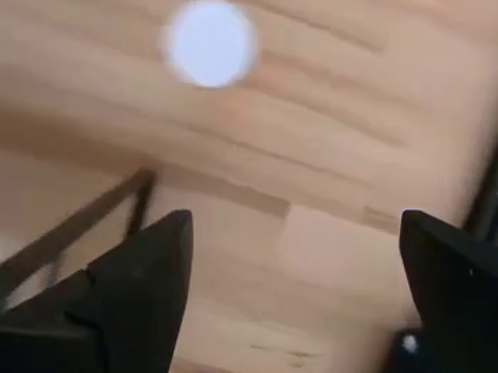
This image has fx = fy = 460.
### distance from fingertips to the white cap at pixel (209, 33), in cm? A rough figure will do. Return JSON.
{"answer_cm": 16}

